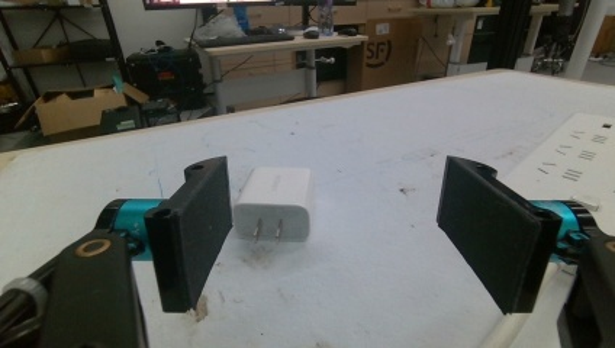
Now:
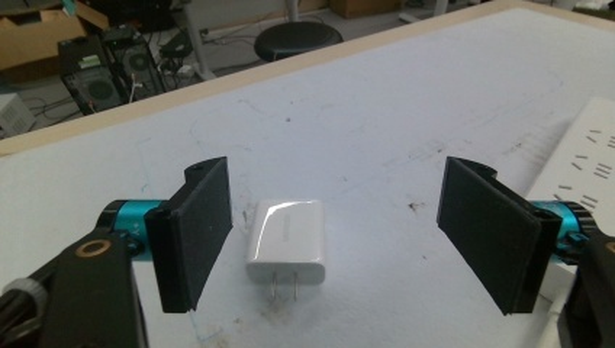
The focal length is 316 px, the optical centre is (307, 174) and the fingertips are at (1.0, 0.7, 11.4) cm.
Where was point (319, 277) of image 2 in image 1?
[304, 229]
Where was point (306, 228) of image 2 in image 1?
[295, 183]
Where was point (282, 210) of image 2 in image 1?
[274, 171]
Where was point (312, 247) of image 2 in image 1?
[298, 195]
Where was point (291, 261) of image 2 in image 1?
[277, 203]
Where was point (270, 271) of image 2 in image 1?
[256, 218]
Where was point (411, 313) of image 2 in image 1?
[395, 266]
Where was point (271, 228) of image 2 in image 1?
[262, 182]
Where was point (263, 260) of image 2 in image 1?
[249, 202]
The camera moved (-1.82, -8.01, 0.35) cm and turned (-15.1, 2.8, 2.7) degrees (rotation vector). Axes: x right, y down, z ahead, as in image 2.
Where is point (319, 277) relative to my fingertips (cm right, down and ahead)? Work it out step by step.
Match in image 1: (304, 229)
Lens distortion: small
Corrected for the turn = (304, 229) rotated by (15.1, -2.8, -2.7) degrees = (289, 146)
Disparity in y = 146 − 277 = -131 px
Pixels from centre = 146 − 174 = -28 px
Depth = (focal length × move down − pixels from centre × move ahead) ÷ disparity = (316 × (-8.01) − (-28) × 0.35) ÷ (-131) = (-2531.16 − (-9.8)) ÷ (-131) = -2521.36 ÷ (-131) = 19.2 cm
Right of the camera = (x − centre x) × depth ÷ focal length = (319 − 307) × 19.2 ÷ 316 = 0.7 cm
Down from the camera = (y − centre y) × depth ÷ focal length = (277 − 174) × 19.2 ÷ 316 = 6.3 cm
From the fingertips = (right, down, depth) − fingertips = (0.7, 6.3, 19.2) − (1.0, 0.7, 11.4) = (-0.3, 5.6, 7.8) cm
Between the fingers? no
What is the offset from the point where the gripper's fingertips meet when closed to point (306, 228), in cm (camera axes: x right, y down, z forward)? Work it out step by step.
Match in image 1: (295, 183)
Lens distortion: small
Corrected for the turn = (295, 183) rotated by (15.1, -2.8, -2.7) degrees = (277, 99)
Disparity in y = 99 − 228 = -129 px
Pixels from centre = 99 − 174 = -75 px
Depth = (focal length × move down − pixels from centre × move ahead) ÷ disparity = (316 × (-8.01) − (-75) × 0.35) ÷ (-129) = (-2531.16 − (-26.25)) ÷ (-129) = -2504.91 ÷ (-129) = 19.4 cm
Right of the camera = (x − centre x) × depth ÷ focal length = (306 − 307) × 19.4 ÷ 316 = -0.1 cm
Down from the camera = (y − centre y) × depth ÷ focal length = (228 − 174) × 19.4 ÷ 316 = 3.3 cm
From the fingertips = (right, down, depth) − fingertips = (-0.1, 3.3, 19.4) − (1.0, 0.7, 11.4) = (-1.1, 2.6, 8.0) cm
Between the fingers? no
